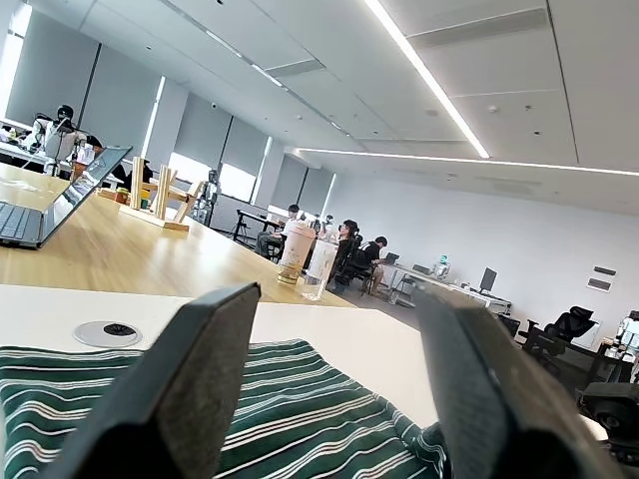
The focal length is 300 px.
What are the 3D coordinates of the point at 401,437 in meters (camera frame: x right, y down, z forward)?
(0.073, 0.173, 0.298)

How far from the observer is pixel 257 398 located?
0.284 m

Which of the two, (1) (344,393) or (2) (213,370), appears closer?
(2) (213,370)

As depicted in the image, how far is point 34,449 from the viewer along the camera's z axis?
0.166 meters

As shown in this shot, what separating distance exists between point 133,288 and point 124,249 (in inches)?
8.41

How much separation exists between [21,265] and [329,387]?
1.436ft

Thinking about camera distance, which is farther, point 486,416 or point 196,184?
point 196,184

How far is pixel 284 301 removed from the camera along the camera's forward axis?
66.0 cm

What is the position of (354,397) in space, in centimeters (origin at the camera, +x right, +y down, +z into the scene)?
(3.1, 15.2, 33.8)

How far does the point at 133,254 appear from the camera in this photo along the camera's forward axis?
605 mm

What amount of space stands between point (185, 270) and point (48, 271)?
8.96 inches

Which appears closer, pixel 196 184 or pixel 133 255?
pixel 133 255

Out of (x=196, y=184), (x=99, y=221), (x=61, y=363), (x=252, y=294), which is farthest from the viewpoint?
(x=196, y=184)

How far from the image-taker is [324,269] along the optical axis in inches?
30.15

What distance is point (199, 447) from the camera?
63 millimetres

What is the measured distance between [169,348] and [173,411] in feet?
0.038

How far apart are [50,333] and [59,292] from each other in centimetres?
9.9

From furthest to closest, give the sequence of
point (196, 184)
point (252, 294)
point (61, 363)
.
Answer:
point (196, 184), point (61, 363), point (252, 294)

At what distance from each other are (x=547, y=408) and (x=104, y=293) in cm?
46.2

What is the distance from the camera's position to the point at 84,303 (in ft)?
1.124

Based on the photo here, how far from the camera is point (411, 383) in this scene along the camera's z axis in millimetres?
440

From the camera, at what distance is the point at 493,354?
61 mm

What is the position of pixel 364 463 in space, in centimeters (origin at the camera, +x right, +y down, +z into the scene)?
(3.0, 16.5, 24.7)
